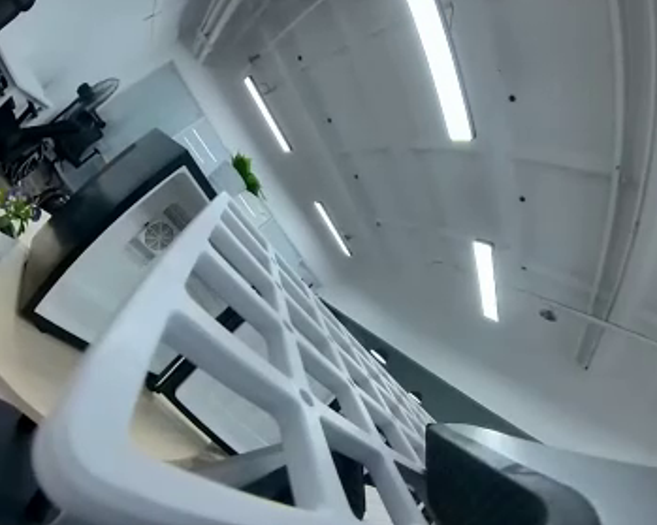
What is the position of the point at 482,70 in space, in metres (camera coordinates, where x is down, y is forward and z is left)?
(-1.722, 1.992, -1.242)

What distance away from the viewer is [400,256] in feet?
17.422

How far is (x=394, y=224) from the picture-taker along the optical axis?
4.795 m

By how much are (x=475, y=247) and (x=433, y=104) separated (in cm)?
159.7

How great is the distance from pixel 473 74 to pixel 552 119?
80.8 cm

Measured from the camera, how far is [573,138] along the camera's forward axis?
1690mm

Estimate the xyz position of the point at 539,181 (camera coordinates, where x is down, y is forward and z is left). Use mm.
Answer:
(-835, 2197, -1962)

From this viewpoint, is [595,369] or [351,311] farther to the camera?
[351,311]

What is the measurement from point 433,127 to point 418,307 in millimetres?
3119

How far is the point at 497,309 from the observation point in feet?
8.874

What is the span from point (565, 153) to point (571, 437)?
325.4 cm

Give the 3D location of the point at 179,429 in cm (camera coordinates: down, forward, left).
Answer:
(43.4, 67.2, 42.0)

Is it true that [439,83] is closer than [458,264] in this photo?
Yes

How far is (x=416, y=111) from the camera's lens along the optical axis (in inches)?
114.31

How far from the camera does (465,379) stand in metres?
3.513

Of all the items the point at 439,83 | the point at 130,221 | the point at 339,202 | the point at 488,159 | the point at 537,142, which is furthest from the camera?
the point at 339,202

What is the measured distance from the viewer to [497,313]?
2749 millimetres

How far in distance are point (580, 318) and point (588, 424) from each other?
1.380 metres

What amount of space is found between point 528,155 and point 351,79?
2.358 m

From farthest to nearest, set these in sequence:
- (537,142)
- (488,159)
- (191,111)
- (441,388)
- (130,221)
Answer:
(191,111) > (441,388) > (488,159) > (537,142) > (130,221)

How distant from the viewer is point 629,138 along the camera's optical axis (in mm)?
1224

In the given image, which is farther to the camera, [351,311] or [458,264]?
[351,311]

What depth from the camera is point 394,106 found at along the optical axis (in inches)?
122.30
